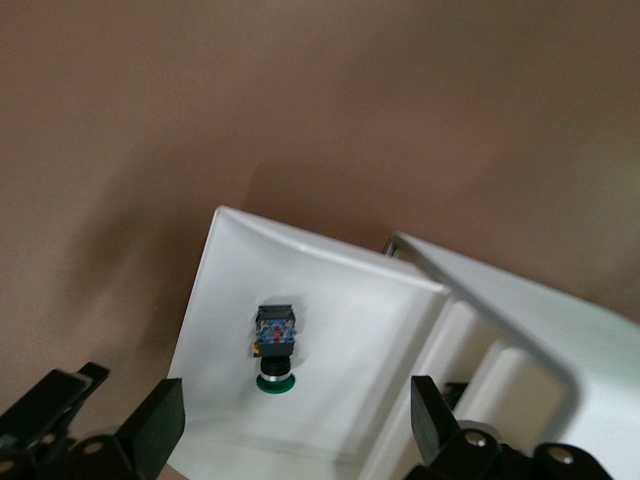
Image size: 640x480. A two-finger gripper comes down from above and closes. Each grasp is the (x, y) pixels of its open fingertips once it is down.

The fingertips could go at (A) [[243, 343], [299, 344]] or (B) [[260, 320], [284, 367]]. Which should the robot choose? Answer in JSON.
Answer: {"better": "A", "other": "too_narrow"}

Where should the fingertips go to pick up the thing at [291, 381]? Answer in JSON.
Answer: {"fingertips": [[242, 346], [302, 343]]}

